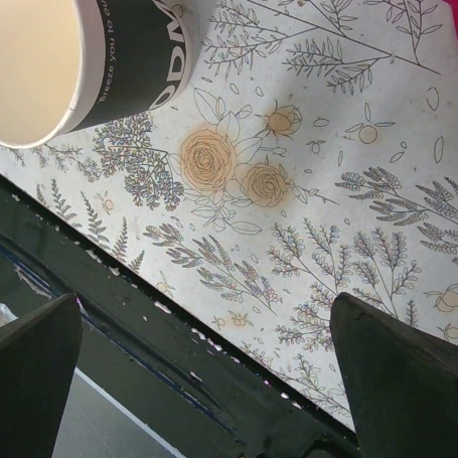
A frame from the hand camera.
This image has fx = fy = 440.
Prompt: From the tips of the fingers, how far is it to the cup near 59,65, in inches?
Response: 4.4

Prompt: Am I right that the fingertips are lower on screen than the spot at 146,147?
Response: yes

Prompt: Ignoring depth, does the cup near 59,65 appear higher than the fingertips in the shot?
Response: yes

